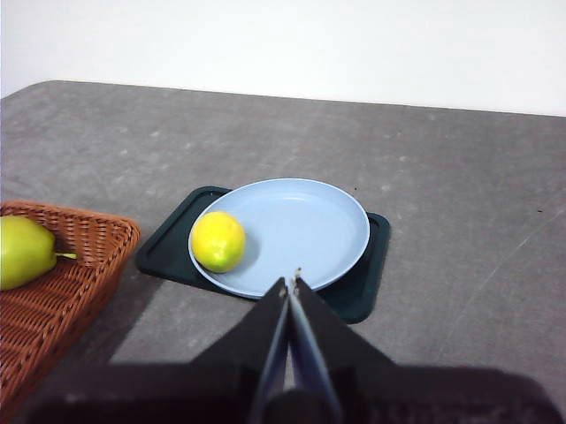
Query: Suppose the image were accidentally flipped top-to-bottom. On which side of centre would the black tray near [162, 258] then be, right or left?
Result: left
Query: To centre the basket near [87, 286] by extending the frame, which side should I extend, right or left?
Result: left
